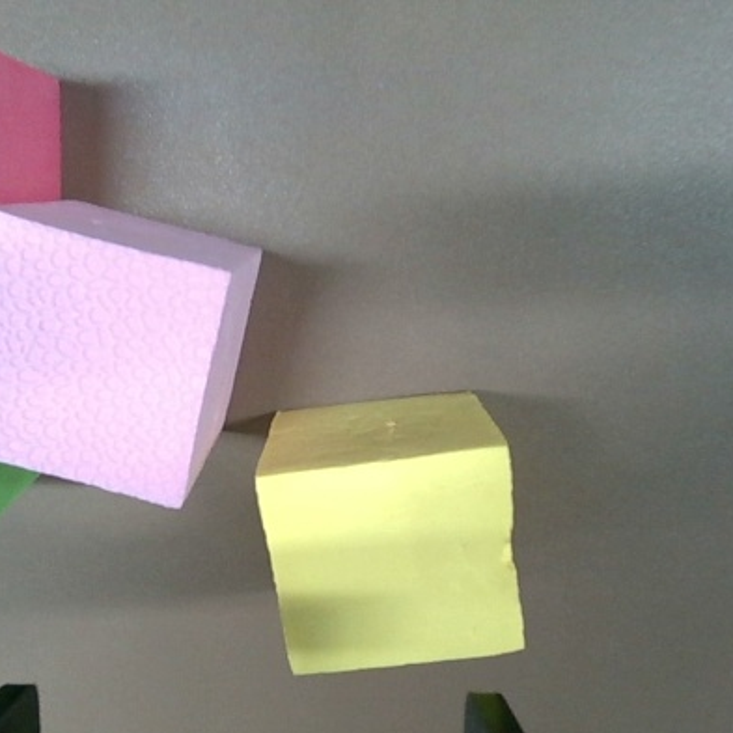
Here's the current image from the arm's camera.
What width must the gripper clear to close on the yellow block seen at column 387, row 495?
Answer:
about 6.1 cm
Range to the yellow block seen at column 387, row 495?
Answer:
about 17.8 cm
